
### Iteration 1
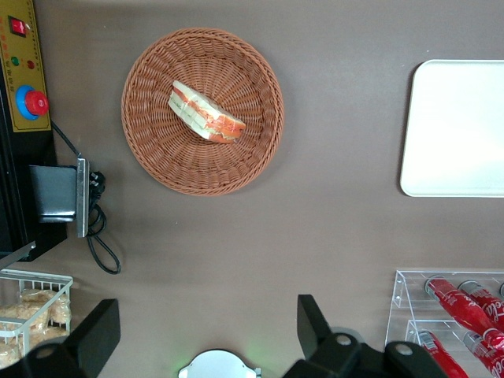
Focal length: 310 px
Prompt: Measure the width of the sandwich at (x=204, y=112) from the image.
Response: I'd estimate 5.4 cm.

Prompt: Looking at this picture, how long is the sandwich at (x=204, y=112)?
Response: 13.9 cm.

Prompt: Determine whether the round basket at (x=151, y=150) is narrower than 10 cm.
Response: no


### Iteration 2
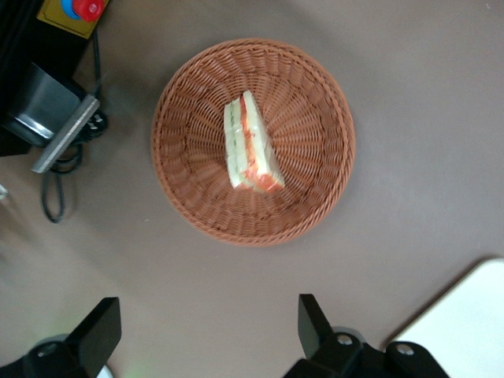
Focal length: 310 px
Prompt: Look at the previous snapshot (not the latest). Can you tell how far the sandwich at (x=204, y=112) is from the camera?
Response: Depth: 48.1 cm.

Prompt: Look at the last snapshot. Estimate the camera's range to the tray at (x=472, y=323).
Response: The tray at (x=472, y=323) sits about 49.9 cm away.

